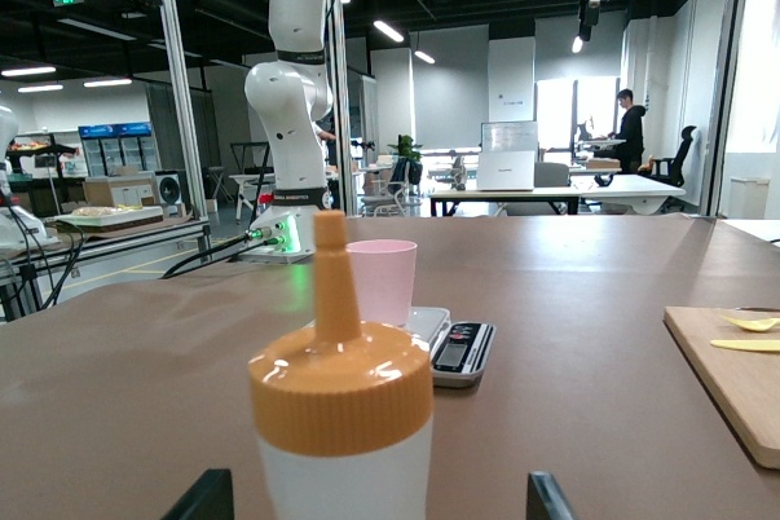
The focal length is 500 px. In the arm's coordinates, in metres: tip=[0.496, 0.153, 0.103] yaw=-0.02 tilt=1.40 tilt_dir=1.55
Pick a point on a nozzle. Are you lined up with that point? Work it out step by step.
Nozzle: pixel (336, 278)
Where the gripper would land if it went straight down: (384, 481)
Gap right in the image ≈ -0.009 m
Gap up in the image ≈ -0.001 m
Image right, in the arm's axes = (cos(yaw), sin(yaw)) = (cos(-0.02), sin(-0.02)) = (1.000, -0.020)
Image up, in the arm's axes = (-sin(yaw), cos(yaw)) = (0.020, 1.000)
Move = gap right × image right + gap up × image up = -0.009 × (1.000, -0.020) + (-0.001) × (0.020, 1.000) = (-0.009, -0.001) m
New position = tip + move = (0.496, 0.153) + (-0.009, -0.001) = (0.487, 0.152) m
Length of the move = √((-0.009)² + (-0.001)²) = 0.009 m
Lined up (within 0.02 m)? 0.009 < 0.02, so yes
